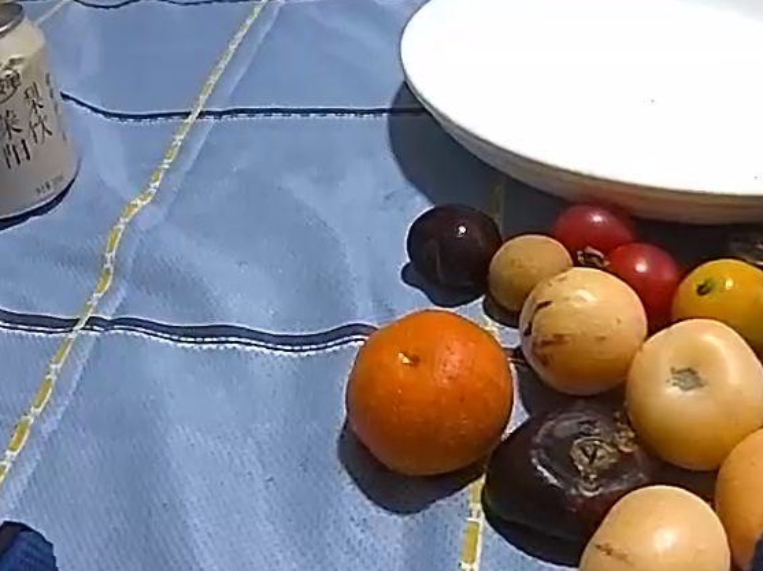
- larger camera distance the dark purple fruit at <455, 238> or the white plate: The white plate.
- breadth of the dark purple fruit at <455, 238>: 31 mm.
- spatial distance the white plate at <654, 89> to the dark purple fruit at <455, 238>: 173 mm.
